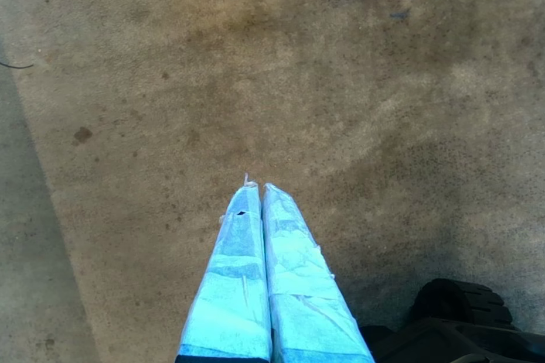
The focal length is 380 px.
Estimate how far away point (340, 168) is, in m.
0.523
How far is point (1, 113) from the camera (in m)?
0.510
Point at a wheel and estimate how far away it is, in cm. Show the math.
Position in the image: (456, 300)
Edge pixels: (416, 298), (504, 306)
Size in pixels = sqrt((504 - 416)^2 + (306 - 298)^2) = 88 px
Physical size ≈ 11.2 cm
Depth = focal length * physical size / size in pixels = 380 * 11.2 / 88 = 48.4 cm
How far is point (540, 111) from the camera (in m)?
0.504
